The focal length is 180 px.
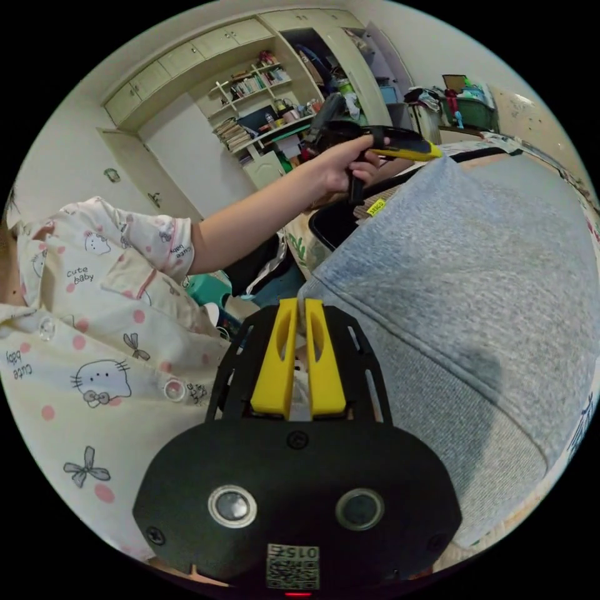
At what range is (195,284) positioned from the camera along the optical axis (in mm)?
1117
